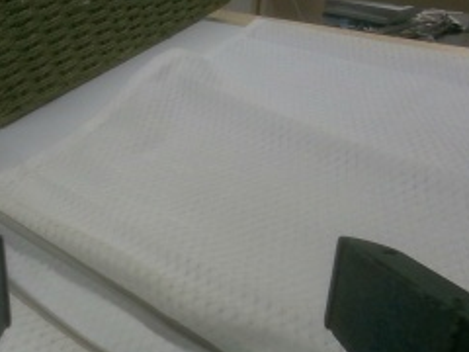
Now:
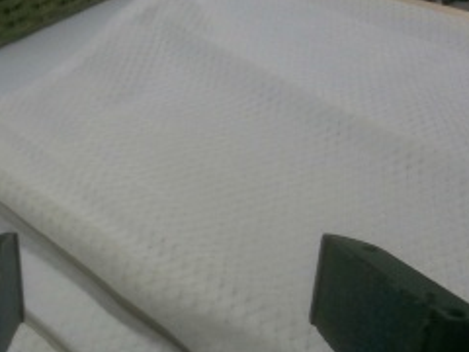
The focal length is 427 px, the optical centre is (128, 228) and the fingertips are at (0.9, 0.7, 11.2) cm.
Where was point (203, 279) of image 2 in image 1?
[239, 297]
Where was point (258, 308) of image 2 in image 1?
[293, 318]
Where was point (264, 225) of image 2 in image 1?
[289, 247]
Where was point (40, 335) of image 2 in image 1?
out of view
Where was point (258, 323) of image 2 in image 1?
[294, 331]
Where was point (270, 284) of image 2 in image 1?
[301, 297]
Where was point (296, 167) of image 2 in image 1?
[311, 194]
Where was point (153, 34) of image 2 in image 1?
[169, 89]
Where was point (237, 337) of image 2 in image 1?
[276, 344]
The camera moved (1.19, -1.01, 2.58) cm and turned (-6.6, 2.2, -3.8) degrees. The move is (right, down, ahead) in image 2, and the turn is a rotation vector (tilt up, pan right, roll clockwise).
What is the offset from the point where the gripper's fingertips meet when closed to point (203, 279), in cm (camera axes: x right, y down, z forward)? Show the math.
Match in image 1: (239, 297)
Lens distortion: small
Corrected for the turn = (239, 297) rotated by (6.6, -2.2, 3.8) degrees = (217, 253)
Disparity in y = 253 - 279 = -26 px
Pixels from centre = 253 - 228 = 25 px
Depth = (focal length · move down - pixels from centre · move ahead) / disparity = (427 · (-1.01) - 25 · 2.58) / (-26) = (-431.27 - 64.5) / (-26) = -495.77 / (-26) = 19.1 cm
Right of the camera = (x - centre x) · depth / focal length = (203 - 128) · 19.1 / 427 = 3.4 cm
Down from the camera = (y - centre y) · depth / focal length = (279 - 228) · 19.1 / 427 = 2.3 cm
From the fingertips = (right, down, depth) - fingertips = (3.4, 2.3, 19.1) - (0.9, 0.7, 11.2) = (2.5, 1.6, 7.9) cm
Between the fingers? no
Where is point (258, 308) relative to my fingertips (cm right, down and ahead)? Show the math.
Match in image 1: (293, 318)
Lens distortion: small
Corrected for the turn = (293, 318) rotated by (6.6, -2.2, 3.8) degrees = (267, 277)
Disparity in y = 277 - 308 = -31 px
Pixels from centre = 277 - 228 = 49 px
Depth = (focal length · move down - pixels from centre · move ahead) / disparity = (427 · (-1.01) - 49 · 2.58) / (-31) = (-431.27 - 126.42) / (-31) = -557.69 / (-31) = 18.0 cm
Right of the camera = (x - centre x) · depth / focal length = (258 - 128) · 18.0 / 427 = 5.5 cm
Down from the camera = (y - centre y) · depth / focal length = (308 - 228) · 18.0 / 427 = 3.4 cm
From the fingertips = (right, down, depth) - fingertips = (5.5, 3.4, 18.0) - (0.9, 0.7, 11.2) = (4.6, 2.7, 6.8) cm
Between the fingers? no
